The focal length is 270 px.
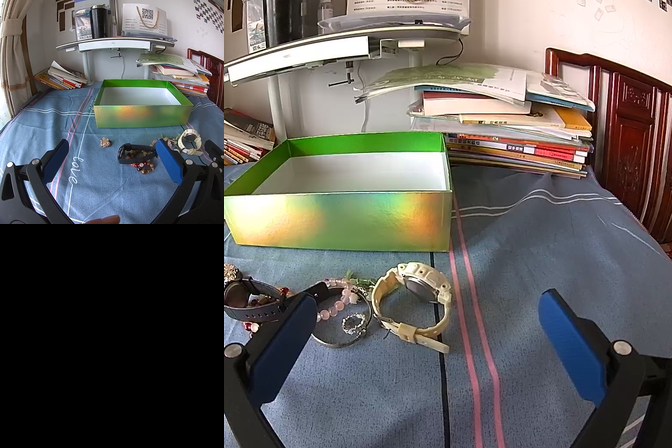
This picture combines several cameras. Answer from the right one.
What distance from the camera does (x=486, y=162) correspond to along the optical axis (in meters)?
0.44

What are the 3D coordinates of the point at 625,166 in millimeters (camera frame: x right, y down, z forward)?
(555, -174, 677)

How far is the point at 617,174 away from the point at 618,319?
0.65 metres

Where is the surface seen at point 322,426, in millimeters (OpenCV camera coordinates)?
(-80, 138, 123)

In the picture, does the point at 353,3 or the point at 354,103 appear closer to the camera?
the point at 353,3

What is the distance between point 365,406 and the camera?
0.14 metres

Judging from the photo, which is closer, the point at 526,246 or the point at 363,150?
the point at 526,246

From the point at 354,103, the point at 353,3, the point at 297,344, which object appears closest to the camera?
the point at 297,344

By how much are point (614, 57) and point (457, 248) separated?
2.389ft

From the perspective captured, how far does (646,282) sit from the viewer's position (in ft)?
0.79

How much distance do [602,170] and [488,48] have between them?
0.48 meters

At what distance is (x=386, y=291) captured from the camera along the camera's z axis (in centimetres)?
21.6

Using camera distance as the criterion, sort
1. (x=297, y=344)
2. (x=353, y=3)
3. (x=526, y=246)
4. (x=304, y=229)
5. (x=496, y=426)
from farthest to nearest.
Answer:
1. (x=353, y=3)
2. (x=526, y=246)
3. (x=304, y=229)
4. (x=496, y=426)
5. (x=297, y=344)

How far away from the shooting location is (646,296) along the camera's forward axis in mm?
224

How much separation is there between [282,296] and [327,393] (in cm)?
8.8

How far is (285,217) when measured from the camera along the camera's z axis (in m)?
0.24

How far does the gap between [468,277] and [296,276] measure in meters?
0.17

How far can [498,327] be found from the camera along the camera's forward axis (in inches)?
8.07

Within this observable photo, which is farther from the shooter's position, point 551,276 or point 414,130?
point 414,130

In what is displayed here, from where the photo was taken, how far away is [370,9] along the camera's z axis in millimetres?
365

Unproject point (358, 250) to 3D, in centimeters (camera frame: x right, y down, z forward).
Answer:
(-9.7, 3.0, 27.6)

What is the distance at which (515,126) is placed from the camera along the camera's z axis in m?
0.39

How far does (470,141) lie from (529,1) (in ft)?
1.42
